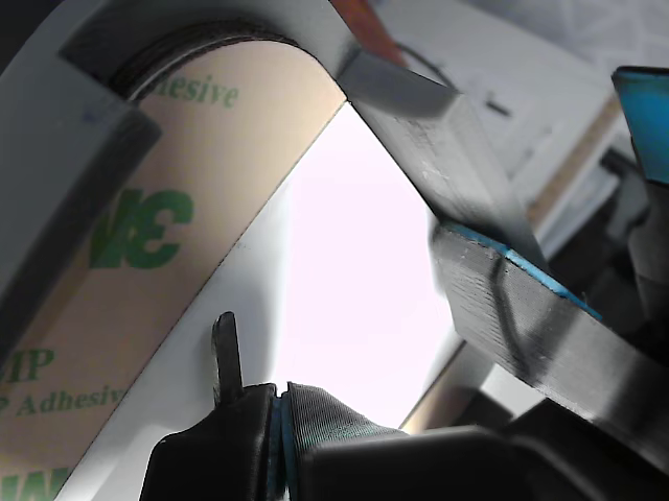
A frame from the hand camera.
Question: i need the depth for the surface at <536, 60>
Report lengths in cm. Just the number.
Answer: 171.8

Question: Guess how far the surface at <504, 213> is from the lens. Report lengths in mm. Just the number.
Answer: 133

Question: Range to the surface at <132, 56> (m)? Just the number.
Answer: 0.085

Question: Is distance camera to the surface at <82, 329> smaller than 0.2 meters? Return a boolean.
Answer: true

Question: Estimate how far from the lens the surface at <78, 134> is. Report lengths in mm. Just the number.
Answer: 67

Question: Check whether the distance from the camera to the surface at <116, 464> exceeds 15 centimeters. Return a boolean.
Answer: false

